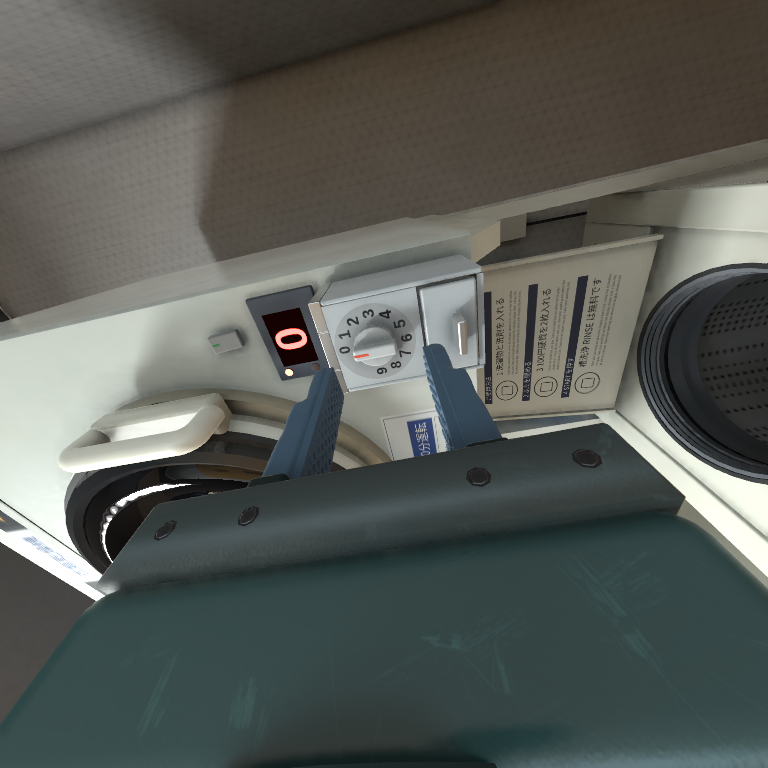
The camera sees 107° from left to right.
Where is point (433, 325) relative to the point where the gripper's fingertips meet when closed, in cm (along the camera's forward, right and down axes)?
(3.6, 3.4, -3.3)

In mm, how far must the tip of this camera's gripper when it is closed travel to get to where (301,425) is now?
57

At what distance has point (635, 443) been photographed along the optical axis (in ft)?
2.102

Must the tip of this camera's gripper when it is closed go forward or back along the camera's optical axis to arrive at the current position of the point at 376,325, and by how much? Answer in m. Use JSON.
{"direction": "forward", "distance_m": 0.035}

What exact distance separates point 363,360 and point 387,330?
0.089 feet

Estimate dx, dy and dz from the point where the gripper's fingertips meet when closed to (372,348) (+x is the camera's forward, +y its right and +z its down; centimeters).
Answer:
(3.1, -0.6, -1.7)

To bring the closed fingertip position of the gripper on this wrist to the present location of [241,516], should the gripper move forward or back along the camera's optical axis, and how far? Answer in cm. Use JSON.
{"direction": "back", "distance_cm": 9.0}

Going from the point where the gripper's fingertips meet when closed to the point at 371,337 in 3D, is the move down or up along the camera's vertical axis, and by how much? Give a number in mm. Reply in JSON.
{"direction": "up", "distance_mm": 25}

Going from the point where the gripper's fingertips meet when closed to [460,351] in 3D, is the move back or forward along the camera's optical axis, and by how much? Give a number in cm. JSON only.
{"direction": "forward", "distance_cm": 2.8}

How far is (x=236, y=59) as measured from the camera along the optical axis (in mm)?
609

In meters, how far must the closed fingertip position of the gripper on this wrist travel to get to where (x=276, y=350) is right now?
0.144

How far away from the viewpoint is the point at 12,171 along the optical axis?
2.539 ft

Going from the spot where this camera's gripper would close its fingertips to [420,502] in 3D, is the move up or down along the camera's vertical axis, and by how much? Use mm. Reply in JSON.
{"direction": "down", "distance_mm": 29}

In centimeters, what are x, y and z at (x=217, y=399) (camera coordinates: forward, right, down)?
(25.5, -14.9, 1.4)

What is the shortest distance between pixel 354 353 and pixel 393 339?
27 mm

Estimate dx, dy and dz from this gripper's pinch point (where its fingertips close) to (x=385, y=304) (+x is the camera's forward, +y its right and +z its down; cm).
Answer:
(3.1, 0.2, -4.5)

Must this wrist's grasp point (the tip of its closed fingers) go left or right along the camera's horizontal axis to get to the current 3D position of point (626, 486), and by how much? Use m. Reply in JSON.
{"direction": "right", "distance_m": 0.043}

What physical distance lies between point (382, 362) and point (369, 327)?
0.087ft

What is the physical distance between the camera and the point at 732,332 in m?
0.588

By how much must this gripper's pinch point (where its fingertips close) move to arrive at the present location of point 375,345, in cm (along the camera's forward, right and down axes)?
(3.2, -0.4, -1.9)
